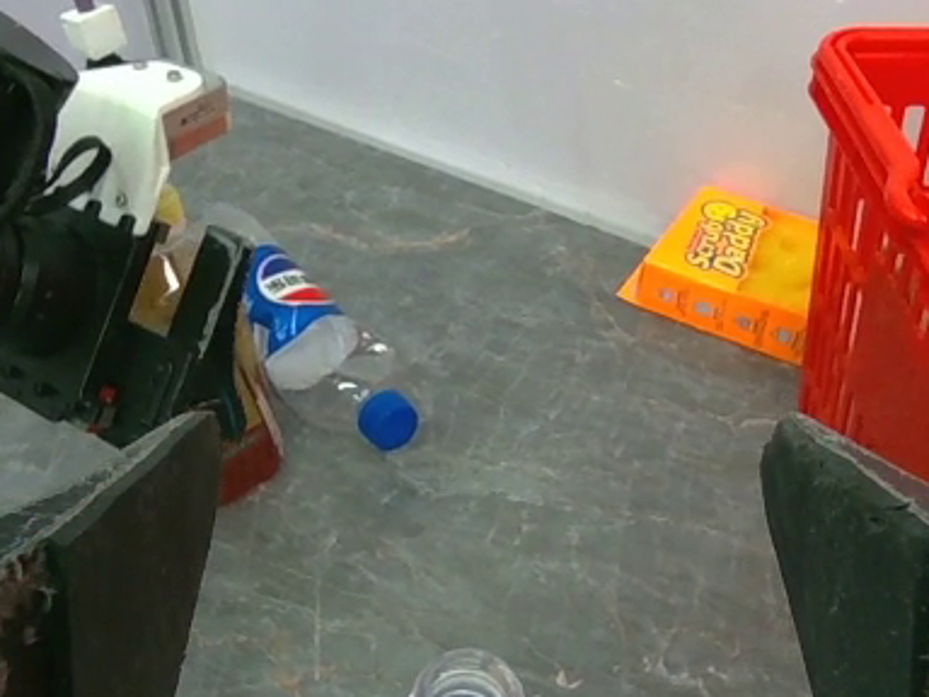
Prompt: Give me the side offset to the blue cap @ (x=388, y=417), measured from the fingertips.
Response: Just about 58 mm left.

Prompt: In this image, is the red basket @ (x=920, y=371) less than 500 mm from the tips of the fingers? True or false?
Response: True.

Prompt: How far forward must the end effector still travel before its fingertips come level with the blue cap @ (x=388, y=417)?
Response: 209 mm in the pointing direction.

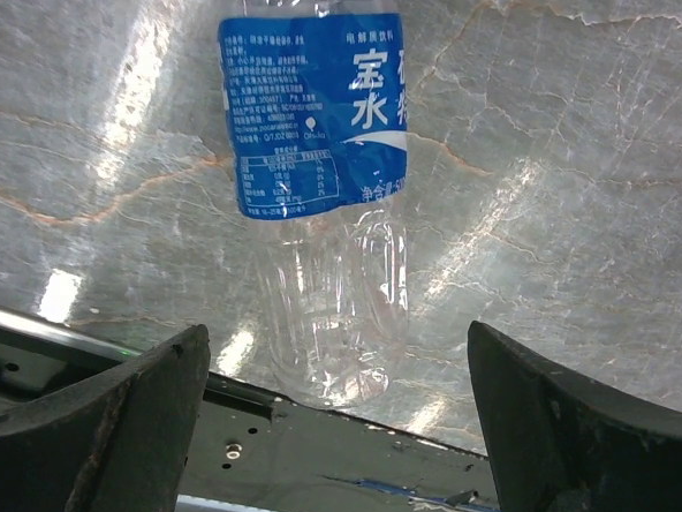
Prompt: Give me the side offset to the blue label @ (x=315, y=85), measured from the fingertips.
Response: Just about 7 mm left.

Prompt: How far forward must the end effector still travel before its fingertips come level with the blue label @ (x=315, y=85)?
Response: 61 mm in the pointing direction.

